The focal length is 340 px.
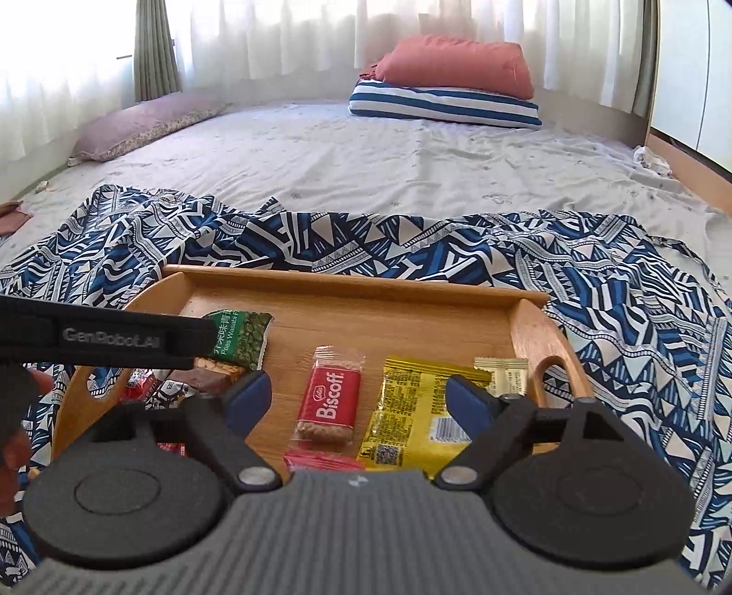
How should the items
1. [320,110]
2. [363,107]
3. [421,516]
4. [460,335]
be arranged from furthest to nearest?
[320,110], [363,107], [460,335], [421,516]

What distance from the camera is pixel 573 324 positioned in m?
0.291

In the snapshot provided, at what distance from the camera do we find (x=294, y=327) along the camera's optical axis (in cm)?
27.8

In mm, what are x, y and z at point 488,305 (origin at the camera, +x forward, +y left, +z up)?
(296, -109, -8)

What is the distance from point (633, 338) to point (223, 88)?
5.789 ft

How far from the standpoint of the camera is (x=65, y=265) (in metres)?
0.365

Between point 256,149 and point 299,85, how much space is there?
831 millimetres

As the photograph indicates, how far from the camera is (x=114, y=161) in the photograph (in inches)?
33.45

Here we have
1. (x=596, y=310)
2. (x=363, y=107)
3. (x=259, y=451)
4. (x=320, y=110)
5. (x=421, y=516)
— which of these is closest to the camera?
(x=421, y=516)

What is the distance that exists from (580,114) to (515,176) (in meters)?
1.017

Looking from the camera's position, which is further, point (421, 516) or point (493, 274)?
point (493, 274)

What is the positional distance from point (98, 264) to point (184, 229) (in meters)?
0.133

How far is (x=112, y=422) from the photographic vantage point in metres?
0.066

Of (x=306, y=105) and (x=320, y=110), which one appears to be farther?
(x=306, y=105)

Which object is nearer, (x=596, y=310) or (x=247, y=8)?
(x=596, y=310)

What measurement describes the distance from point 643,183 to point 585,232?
526 millimetres

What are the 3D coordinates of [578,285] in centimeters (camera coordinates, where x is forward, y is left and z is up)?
(32.9, -23.3, 1.3)

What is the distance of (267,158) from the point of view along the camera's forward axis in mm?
670

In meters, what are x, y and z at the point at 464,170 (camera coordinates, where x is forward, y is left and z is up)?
(0.610, -0.188, 0.241)

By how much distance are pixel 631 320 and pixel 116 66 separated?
189.6cm

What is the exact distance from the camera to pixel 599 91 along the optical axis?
1050mm

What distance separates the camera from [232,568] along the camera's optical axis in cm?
3.4

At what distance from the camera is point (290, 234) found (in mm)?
355
